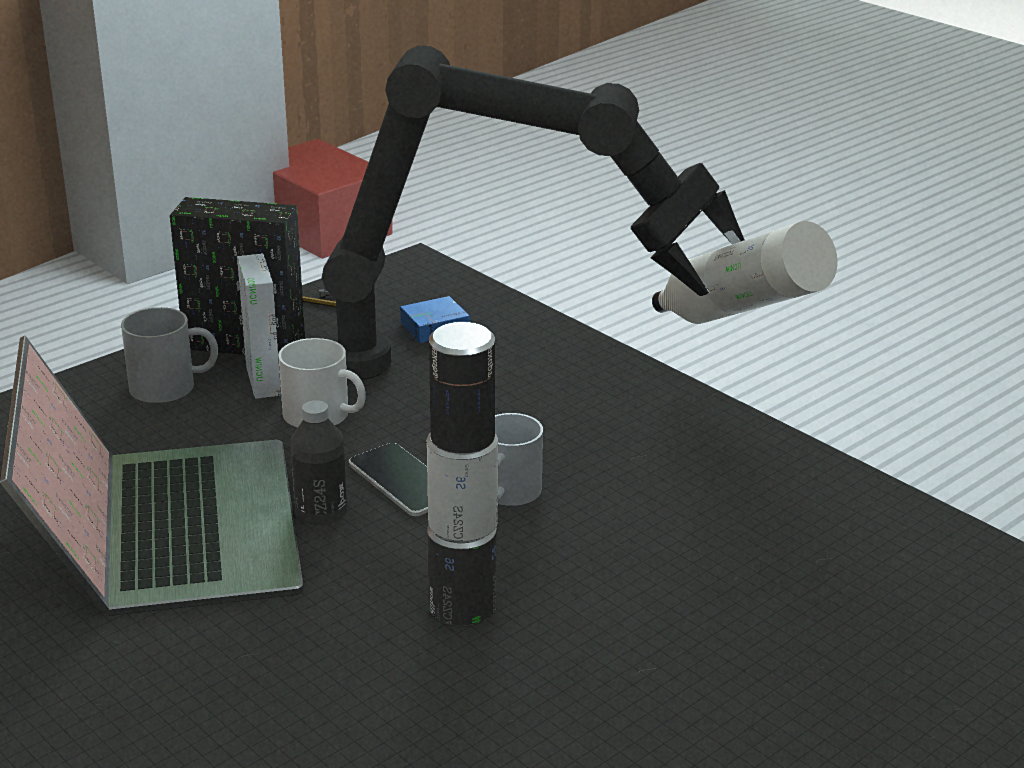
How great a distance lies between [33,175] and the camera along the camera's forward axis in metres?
4.578

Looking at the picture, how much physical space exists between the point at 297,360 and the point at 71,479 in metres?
0.399

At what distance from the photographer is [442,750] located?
159.0 cm

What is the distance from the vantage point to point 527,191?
5.198m

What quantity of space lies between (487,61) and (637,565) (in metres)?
4.384

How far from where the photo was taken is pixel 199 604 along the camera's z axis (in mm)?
1784

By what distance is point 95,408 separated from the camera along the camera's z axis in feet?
7.073

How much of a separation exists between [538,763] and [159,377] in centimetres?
84.8

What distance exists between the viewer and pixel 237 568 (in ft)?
5.996

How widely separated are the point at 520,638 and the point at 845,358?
2.669m

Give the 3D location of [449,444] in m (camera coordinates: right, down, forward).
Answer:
(-0.063, 0.061, 1.642)

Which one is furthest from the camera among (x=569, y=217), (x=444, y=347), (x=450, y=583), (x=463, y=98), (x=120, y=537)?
(x=569, y=217)

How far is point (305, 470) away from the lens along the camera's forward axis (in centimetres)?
188.9

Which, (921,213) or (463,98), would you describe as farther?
(921,213)

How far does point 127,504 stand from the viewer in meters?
1.936

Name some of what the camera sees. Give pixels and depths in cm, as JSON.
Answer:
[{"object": "laptop", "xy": [148, 507], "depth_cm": 193.1}, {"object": "can", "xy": [461, 579], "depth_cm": 172.3}]

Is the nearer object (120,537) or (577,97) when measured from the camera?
(120,537)

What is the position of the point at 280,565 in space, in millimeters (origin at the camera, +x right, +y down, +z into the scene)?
(-262, 205, 1833)
